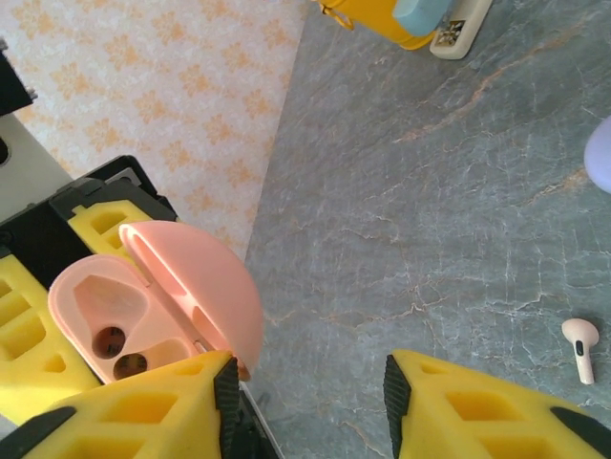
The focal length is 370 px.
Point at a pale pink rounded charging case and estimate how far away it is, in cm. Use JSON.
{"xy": [189, 303], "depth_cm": 8.9}
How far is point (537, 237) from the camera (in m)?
0.234
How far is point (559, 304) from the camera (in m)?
0.214
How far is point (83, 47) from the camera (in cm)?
61.0
